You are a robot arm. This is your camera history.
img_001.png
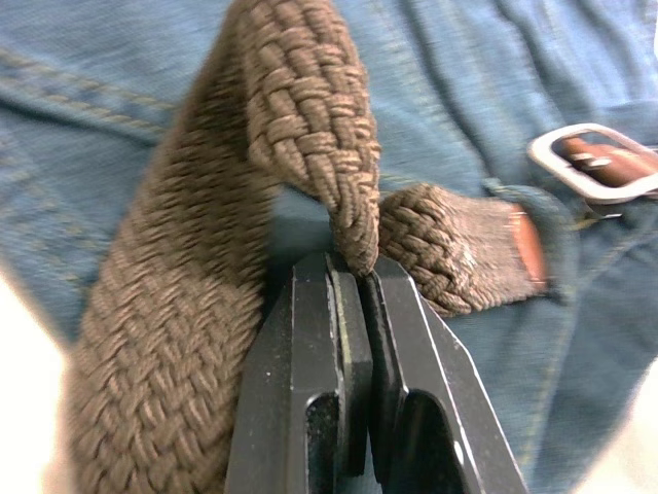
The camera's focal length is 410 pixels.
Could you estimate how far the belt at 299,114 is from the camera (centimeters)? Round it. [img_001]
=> 7 cm.
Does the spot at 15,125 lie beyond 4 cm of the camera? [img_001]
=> Yes.
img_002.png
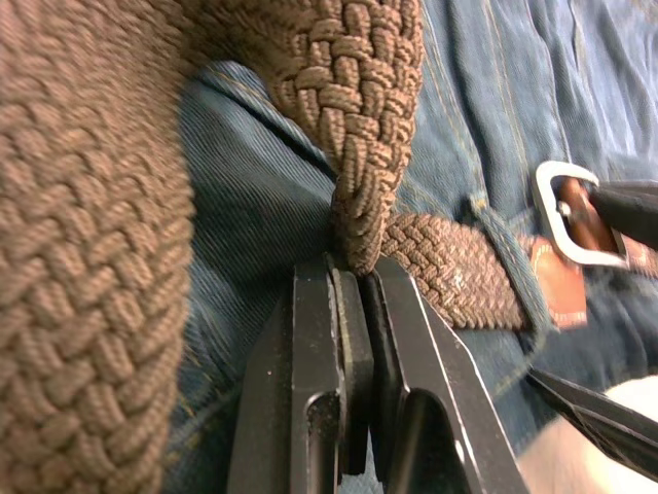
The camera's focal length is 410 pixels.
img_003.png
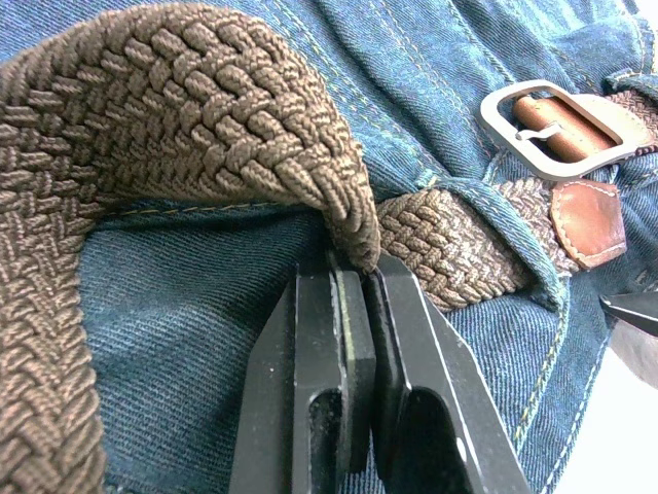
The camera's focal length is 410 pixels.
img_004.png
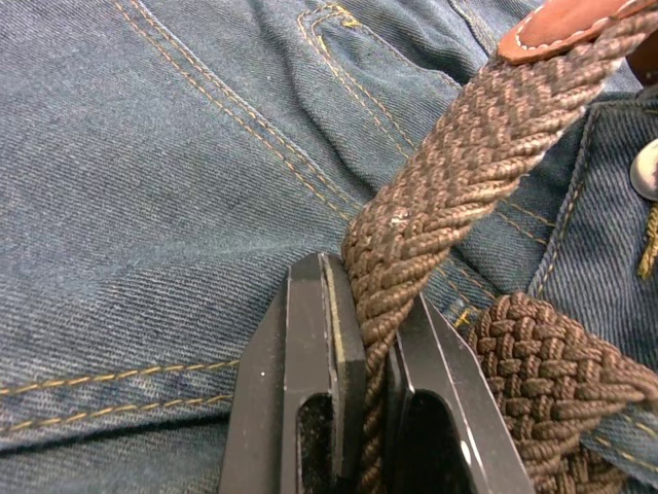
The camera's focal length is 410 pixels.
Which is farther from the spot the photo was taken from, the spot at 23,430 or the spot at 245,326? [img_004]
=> The spot at 245,326.
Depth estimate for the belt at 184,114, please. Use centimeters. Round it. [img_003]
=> 7 cm.
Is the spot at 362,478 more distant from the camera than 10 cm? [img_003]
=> No.
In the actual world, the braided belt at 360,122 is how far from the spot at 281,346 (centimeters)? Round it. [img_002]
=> 4 cm.
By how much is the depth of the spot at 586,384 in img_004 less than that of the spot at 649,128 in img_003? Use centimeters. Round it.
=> 9 cm.
